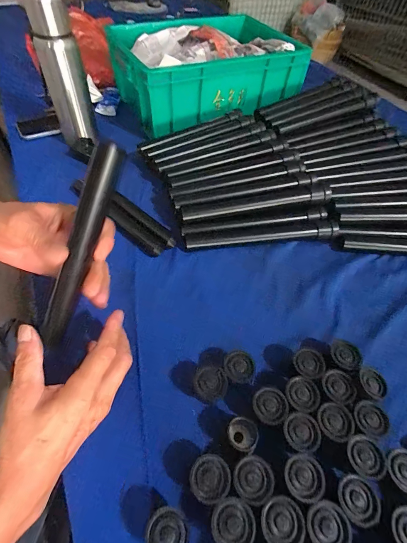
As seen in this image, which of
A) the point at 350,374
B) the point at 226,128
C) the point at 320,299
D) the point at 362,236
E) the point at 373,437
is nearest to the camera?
the point at 373,437

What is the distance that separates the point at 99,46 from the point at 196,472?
95.2cm

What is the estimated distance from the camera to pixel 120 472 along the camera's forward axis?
0.910 feet

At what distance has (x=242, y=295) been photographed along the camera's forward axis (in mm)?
419

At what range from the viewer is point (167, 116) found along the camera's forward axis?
2.005 ft

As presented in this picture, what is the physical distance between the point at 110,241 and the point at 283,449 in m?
0.254

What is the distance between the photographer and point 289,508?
0.800ft

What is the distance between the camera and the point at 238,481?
0.253 meters

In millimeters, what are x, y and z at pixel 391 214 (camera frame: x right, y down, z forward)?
(302, -92, 463)

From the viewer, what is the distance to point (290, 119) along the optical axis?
0.604 m

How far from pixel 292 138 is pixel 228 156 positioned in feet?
0.476

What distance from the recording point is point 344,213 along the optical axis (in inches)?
18.60

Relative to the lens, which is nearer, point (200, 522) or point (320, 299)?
point (200, 522)

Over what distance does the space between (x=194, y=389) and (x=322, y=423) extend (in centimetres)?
13.6

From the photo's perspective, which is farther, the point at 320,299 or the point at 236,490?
the point at 320,299

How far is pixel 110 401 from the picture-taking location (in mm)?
273

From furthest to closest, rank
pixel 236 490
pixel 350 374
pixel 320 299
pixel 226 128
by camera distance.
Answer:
1. pixel 226 128
2. pixel 320 299
3. pixel 350 374
4. pixel 236 490

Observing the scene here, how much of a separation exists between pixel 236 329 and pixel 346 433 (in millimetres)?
163

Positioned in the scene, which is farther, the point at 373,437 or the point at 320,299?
the point at 320,299

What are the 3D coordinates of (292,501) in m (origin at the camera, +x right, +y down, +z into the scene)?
(0.076, 0.196, 0.246)

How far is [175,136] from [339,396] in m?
0.519

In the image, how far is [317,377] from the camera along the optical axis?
1.030 feet

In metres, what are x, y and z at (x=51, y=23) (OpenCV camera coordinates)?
(-0.243, -0.395, 0.460)
